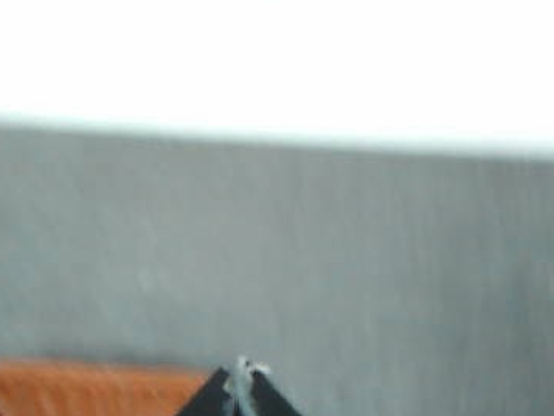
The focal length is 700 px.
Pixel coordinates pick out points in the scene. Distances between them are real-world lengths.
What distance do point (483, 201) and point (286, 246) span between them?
0.667 feet

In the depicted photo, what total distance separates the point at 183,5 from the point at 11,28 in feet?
0.53

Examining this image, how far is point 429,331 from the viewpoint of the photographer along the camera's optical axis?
0.58 meters

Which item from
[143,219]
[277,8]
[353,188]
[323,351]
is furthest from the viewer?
[353,188]

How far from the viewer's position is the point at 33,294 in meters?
0.59

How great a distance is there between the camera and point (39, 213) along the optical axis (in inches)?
25.68

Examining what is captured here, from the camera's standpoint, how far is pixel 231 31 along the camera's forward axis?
632 millimetres

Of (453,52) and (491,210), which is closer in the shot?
(453,52)

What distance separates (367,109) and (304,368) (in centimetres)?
27.1

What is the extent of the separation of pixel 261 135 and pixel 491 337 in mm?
299

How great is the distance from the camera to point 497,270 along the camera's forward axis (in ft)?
2.08

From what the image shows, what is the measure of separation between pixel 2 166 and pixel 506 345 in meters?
0.50

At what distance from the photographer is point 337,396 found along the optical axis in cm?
53.9

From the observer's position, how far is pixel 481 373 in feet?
1.84

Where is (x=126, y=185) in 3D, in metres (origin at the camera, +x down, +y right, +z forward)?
(-0.022, -0.148, 0.684)

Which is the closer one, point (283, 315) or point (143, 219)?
point (283, 315)

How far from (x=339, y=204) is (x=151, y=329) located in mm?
225

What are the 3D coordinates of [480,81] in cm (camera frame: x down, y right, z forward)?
(-11.6, 18.7, 66.3)

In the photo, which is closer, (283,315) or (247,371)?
(247,371)

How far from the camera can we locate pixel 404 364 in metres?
0.56

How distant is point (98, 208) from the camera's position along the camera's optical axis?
0.66 metres

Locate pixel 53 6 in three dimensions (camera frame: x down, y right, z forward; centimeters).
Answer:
(-17.7, -19.7, 62.1)

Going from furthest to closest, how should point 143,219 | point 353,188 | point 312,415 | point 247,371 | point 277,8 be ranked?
point 353,188
point 143,219
point 277,8
point 312,415
point 247,371
